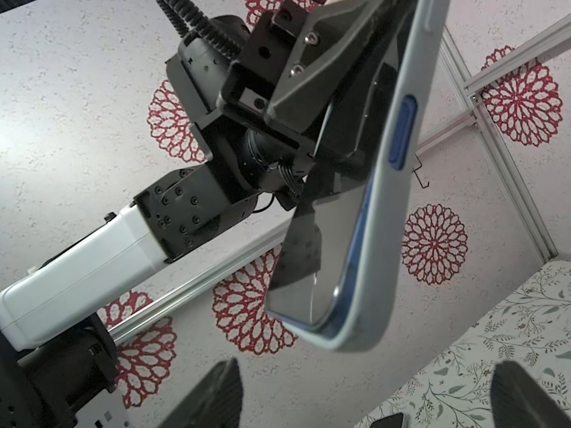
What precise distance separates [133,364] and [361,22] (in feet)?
2.480

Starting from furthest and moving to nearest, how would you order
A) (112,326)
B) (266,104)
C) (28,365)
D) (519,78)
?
(112,326), (519,78), (28,365), (266,104)

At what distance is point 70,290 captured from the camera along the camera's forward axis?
0.357 m

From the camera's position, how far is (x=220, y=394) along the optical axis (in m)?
0.091

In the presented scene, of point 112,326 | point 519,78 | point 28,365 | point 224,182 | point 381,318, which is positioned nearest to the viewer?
point 381,318

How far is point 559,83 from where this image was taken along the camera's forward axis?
0.527 meters

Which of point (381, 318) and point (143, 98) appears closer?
point (381, 318)

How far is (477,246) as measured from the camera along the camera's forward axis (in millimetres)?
771

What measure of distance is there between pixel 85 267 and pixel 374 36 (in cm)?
30.7

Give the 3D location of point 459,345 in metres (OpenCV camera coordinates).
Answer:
(0.348, 0.247, 0.676)

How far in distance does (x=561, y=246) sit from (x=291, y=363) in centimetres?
65.0

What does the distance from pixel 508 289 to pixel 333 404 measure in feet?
1.521

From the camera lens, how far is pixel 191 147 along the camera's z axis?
75.3cm

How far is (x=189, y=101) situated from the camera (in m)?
0.290

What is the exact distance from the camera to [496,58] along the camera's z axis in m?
0.631

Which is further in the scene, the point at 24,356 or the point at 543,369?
the point at 543,369

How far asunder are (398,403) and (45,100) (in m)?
0.827

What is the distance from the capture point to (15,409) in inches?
14.84

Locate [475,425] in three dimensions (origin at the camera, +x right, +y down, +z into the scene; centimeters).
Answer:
(28.2, 29.3, 50.4)

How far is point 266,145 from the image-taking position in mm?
234

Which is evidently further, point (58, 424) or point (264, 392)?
point (264, 392)

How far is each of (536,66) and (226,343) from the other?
0.771 m

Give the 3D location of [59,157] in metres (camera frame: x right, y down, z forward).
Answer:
(-0.392, -0.102, 0.752)
